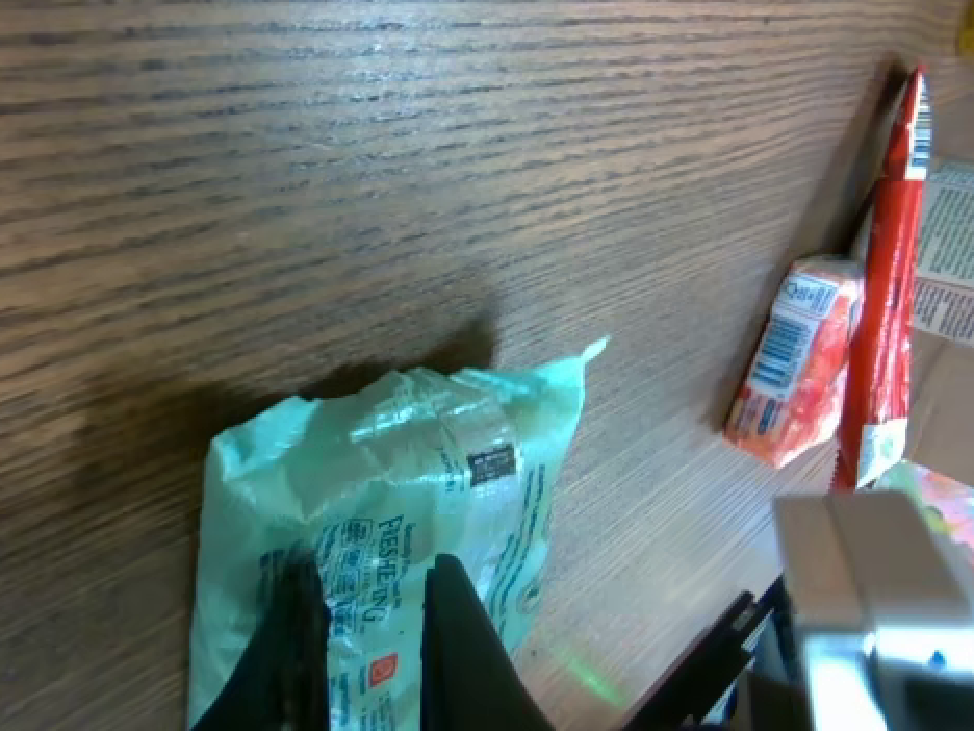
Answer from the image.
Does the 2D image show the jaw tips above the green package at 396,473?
no

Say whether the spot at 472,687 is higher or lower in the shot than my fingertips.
lower

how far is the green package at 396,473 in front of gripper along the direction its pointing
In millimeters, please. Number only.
7

